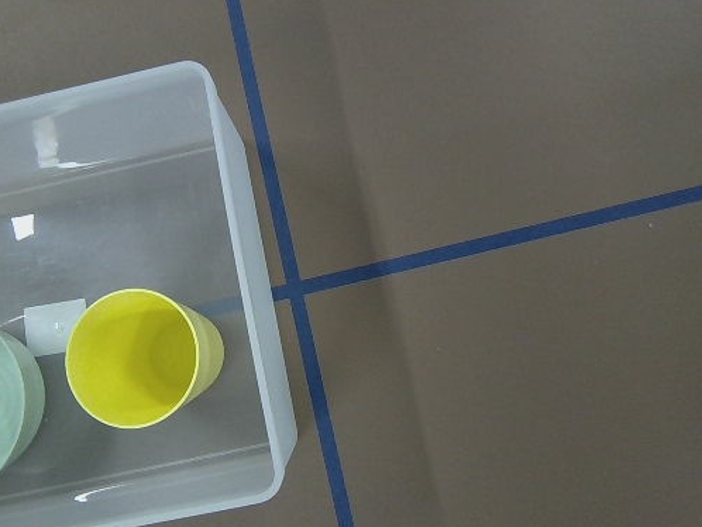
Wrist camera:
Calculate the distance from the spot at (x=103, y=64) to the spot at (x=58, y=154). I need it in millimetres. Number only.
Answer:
78
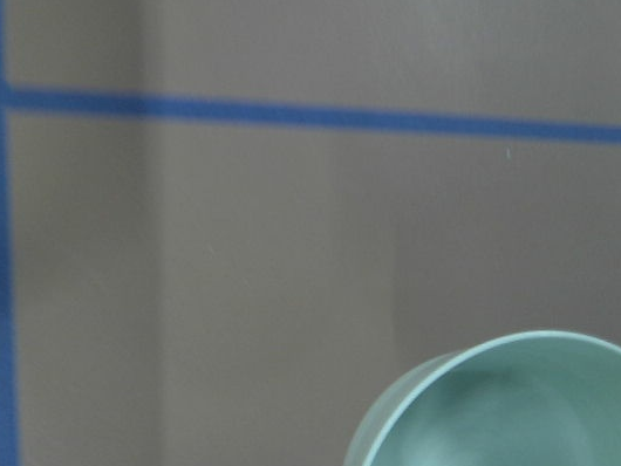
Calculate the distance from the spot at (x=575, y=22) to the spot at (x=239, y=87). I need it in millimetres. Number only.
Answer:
207
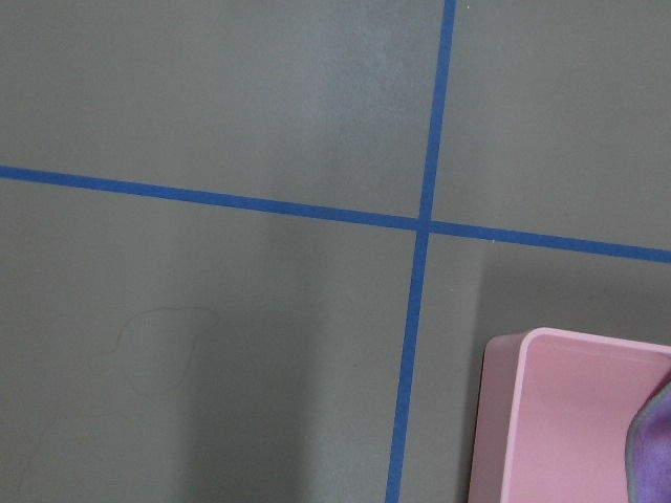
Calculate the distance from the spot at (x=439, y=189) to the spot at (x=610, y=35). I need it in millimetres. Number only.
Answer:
203
